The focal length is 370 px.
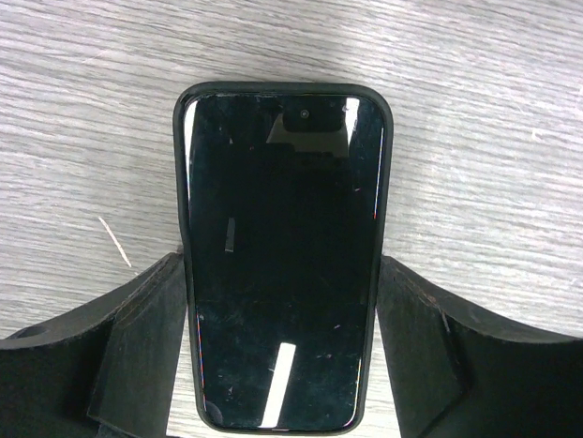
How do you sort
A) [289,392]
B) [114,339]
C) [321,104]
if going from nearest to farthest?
[114,339]
[321,104]
[289,392]

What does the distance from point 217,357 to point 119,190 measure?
7.9cm

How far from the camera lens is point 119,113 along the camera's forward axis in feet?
0.440

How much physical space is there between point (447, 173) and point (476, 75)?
0.119ft

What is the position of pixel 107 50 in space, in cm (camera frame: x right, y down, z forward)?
(-6.4, -5.9, 12.7)

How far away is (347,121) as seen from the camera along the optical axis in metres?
0.126

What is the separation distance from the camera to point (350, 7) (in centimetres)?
12.5

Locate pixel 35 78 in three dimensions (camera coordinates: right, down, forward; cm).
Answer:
(-9.1, -5.0, 13.0)

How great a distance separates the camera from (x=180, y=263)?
0.136 metres

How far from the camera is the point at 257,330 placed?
5.90 inches

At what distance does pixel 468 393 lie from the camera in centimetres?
7.1

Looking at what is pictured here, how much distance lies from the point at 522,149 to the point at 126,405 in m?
0.157

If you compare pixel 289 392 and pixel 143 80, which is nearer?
pixel 143 80

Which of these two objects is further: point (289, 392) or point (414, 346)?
point (289, 392)

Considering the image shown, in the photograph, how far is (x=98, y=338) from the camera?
7.5cm

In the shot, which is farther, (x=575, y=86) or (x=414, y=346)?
(x=575, y=86)

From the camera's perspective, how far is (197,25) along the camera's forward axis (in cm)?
12.6

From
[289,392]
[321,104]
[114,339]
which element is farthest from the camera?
[289,392]

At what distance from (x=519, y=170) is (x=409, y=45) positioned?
0.215 ft

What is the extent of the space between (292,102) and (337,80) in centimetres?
2.2

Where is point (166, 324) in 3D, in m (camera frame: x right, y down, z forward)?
(-0.040, 0.033, 0.116)

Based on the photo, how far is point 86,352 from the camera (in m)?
0.071

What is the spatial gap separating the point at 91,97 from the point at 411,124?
0.387ft
